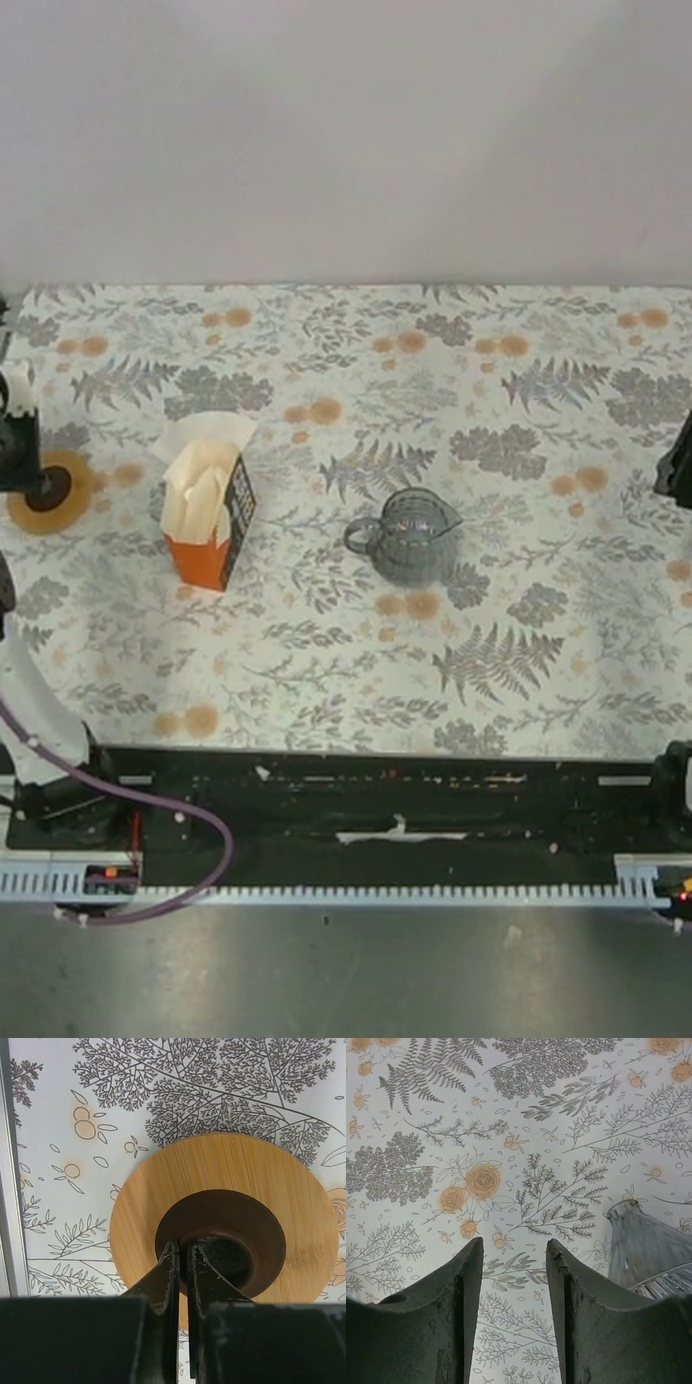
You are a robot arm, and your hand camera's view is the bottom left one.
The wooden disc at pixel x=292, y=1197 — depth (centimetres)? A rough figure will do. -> 13
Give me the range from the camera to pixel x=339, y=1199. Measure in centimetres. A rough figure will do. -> 15
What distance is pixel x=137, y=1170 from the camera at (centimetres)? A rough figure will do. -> 14
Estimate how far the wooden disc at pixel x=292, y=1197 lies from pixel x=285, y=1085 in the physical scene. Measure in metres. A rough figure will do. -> 0.05
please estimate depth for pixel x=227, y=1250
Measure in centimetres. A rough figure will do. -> 15
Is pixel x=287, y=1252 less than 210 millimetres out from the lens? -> Yep
